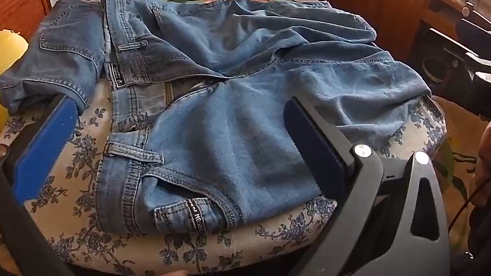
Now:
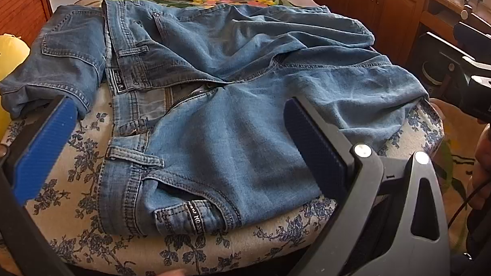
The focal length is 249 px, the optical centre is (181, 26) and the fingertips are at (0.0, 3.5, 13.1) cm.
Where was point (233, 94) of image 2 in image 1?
[234, 89]
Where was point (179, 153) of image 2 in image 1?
[179, 149]
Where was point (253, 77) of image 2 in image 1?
[254, 72]
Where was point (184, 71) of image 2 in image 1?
[185, 66]
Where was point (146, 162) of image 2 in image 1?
[145, 158]
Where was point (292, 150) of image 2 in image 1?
[294, 146]
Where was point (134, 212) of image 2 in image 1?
[133, 210]
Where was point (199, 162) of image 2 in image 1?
[199, 158]
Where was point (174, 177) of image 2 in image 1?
[174, 174]
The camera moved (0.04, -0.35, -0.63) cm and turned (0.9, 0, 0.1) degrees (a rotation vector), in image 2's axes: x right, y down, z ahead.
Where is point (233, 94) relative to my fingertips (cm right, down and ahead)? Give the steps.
In image 1: (234, 89)
Lens distortion: small
Corrected for the turn = (234, 89) rotated by (-0.9, 0, -0.1) degrees = (234, 93)
Disparity in x = 234 − 233 = 1 px, too small to triangulate
Estimated depth ≈ 32.2 cm
Right of the camera ≈ 7.1 cm
Down from the camera ≈ 9.2 cm
From the fingertips = (right, down, depth) − fingertips = (7.1, 9.2, 32.2) − (0.0, 3.5, 13.1) = (7.1, 5.7, 19.1) cm
If I closed now, would that point be between the fingertips? no
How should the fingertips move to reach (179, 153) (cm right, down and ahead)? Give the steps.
In image 1: (179, 149)
Lens distortion: too large to triangulate
Estimated depth ≈ 24.3 cm
Right of the camera ≈ -0.2 cm
Down from the camera ≈ 13.6 cm
From the fingertips = (right, down, depth) − fingertips = (-0.2, 13.6, 24.3) − (0.0, 3.5, 13.1) = (-0.2, 10.1, 11.2) cm
If I closed now, would that point be between the fingertips? no
